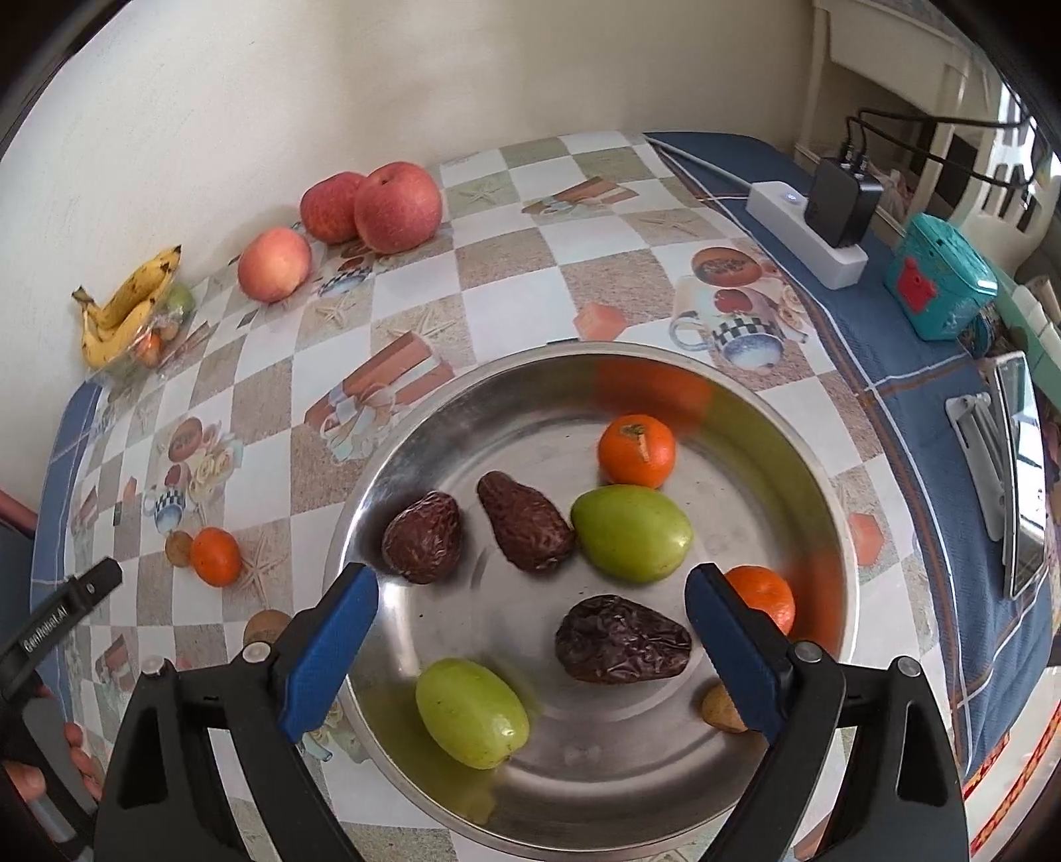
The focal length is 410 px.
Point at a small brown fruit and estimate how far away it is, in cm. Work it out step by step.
Location: (536, 540)
Endpoints: (495, 539), (548, 500)
Apparent span = √((548 - 495)² + (539 - 500)²) = 66 px
Real span ≈ 2.8 cm
Distance from the camera = focal length · real span / apparent span = 410 · 2.8 / 66 = 17.4 cm
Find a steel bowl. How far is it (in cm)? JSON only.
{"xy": [621, 770], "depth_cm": 13.9}
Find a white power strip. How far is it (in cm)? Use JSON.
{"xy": [775, 205], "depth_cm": 24.5}
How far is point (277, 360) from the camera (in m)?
0.265
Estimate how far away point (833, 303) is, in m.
0.225
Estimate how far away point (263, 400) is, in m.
0.253
